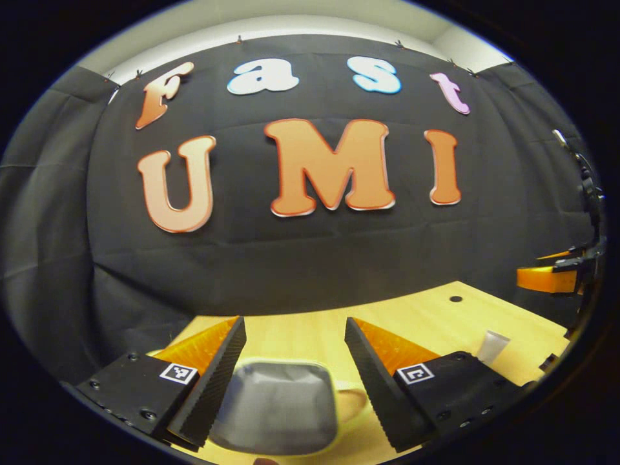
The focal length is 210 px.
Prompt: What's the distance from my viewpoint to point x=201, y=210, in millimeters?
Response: About 563 mm.

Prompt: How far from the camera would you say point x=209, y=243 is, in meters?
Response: About 0.602 m.

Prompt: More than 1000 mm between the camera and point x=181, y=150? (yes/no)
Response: No.

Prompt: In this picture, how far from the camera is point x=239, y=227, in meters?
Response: About 0.591 m.

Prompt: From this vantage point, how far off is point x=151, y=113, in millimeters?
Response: About 436 mm.

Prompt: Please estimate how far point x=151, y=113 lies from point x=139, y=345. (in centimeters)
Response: About 106.9 cm.

